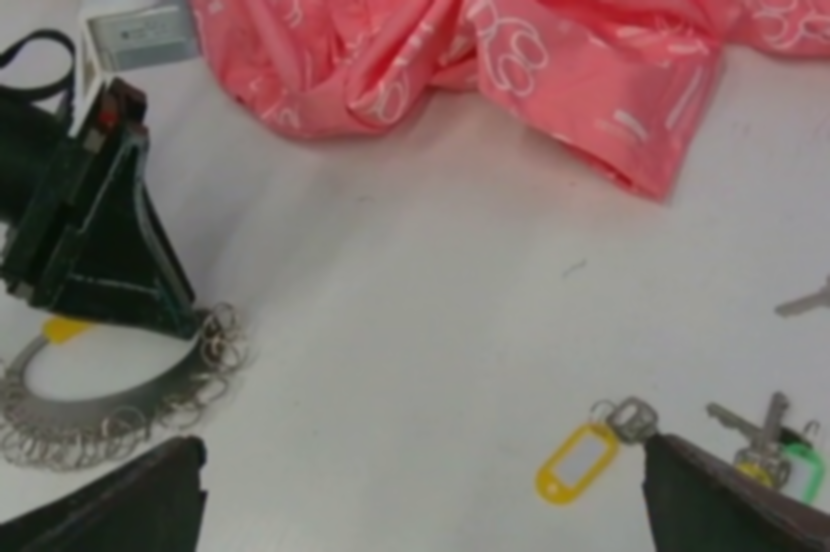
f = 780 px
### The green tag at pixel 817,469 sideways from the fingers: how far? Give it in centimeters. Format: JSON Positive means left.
{"left_cm": -18.7}

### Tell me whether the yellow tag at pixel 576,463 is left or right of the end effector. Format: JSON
{"estimate": "right"}

